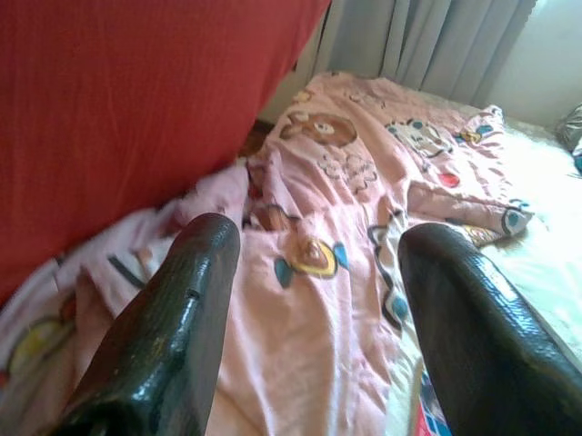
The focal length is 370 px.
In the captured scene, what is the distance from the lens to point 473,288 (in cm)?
6.8

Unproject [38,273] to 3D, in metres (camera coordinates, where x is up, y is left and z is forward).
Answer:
(-0.054, 0.247, 0.357)

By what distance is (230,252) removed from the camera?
0.316ft

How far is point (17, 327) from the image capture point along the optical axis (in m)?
0.32

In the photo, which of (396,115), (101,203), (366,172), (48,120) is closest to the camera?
(48,120)

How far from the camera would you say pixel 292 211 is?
590 mm

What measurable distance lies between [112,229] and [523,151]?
45.01 inches

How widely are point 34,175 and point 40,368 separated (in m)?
0.18

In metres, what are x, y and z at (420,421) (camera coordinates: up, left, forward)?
(-0.214, -0.135, 0.383)

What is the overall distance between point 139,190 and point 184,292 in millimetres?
407

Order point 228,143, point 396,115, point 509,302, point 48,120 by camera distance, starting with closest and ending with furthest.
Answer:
1. point 509,302
2. point 48,120
3. point 228,143
4. point 396,115

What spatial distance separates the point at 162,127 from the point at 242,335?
0.735 ft

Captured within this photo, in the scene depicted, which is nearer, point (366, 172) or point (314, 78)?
point (366, 172)

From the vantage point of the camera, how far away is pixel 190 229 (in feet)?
0.31

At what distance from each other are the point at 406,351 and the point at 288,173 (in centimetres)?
37.8

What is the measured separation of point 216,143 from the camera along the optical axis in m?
0.54

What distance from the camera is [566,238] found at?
0.78m

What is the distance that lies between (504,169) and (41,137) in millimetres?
949

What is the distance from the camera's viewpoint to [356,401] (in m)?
0.37

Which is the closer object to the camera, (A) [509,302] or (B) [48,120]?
(A) [509,302]

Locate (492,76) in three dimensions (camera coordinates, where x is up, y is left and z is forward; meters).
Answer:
(0.492, -0.695, 1.264)

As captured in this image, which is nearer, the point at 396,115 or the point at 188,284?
the point at 188,284

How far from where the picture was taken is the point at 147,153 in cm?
38.5
